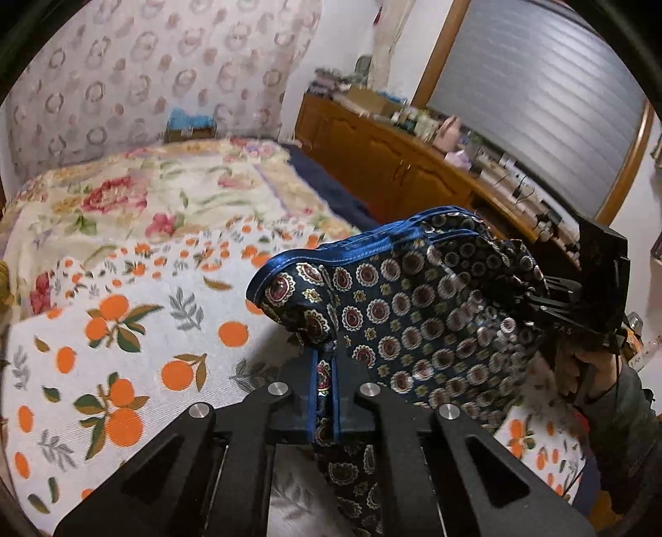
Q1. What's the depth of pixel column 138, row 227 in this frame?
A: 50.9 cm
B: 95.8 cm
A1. A

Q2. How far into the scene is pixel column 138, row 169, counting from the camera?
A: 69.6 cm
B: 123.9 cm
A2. A

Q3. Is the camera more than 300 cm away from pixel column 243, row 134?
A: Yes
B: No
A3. B

